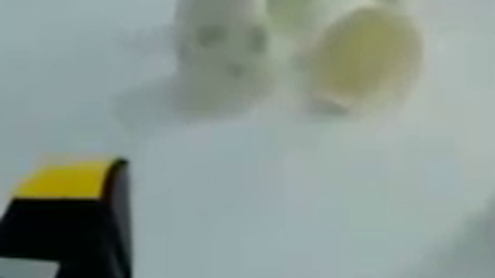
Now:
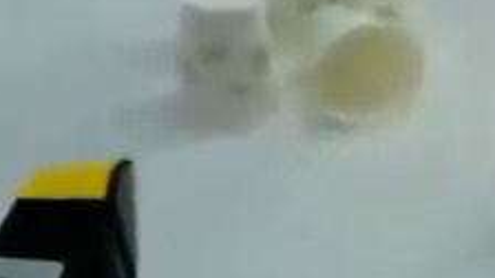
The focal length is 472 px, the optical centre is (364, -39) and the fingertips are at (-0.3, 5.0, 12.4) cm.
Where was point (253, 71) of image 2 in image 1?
[250, 53]
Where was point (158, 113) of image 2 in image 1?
[155, 96]
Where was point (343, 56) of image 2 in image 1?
[341, 39]
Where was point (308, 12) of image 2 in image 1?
out of view
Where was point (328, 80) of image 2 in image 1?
[325, 63]
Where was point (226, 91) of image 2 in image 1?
[223, 72]
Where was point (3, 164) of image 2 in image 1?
[1, 150]
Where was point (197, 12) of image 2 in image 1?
out of view
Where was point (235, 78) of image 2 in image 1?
[232, 59]
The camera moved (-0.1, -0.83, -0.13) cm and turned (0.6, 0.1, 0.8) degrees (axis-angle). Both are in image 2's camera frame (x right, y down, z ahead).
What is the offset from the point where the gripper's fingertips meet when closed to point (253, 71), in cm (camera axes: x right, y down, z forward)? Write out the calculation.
Match in image 1: (250, 53)
Lens distortion: too large to triangulate
Estimated depth ≈ 28.6 cm
Right of the camera ≈ -7.0 cm
Down from the camera ≈ 7.0 cm
From the fingertips = (right, down, depth) - fingertips = (-7.0, 7.0, 28.6) - (-0.3, 5.0, 12.4) = (-6.7, 2.0, 16.2) cm
Is that point where the fingertips would close? no
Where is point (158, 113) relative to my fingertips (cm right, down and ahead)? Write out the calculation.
Match in image 1: (155, 96)
Lens distortion: too large to triangulate
Estimated depth ≈ 29.4 cm
Right of the camera ≈ -14.4 cm
Down from the camera ≈ 10.6 cm
From the fingertips = (right, down, depth) - fingertips = (-14.4, 10.6, 29.4) - (-0.3, 5.0, 12.4) = (-14.1, 5.6, 17.0) cm
Is that point where the fingertips would close? no
